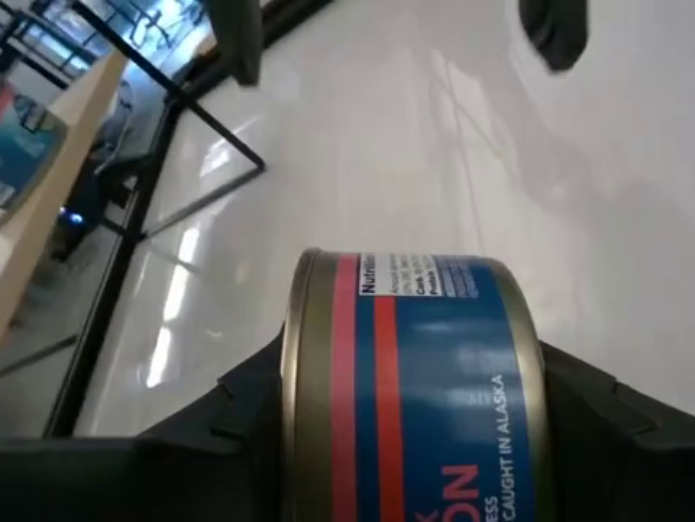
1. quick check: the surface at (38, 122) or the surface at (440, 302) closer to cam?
the surface at (440, 302)
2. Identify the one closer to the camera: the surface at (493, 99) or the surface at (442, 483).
the surface at (442, 483)
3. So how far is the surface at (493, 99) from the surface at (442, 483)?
about 26.8 centimeters
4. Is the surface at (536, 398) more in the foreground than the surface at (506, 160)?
yes
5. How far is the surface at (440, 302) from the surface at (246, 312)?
about 27.3 centimeters
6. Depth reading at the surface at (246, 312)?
about 34.6 centimeters
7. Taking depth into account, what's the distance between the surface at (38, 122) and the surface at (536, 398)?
about 30.7 centimeters
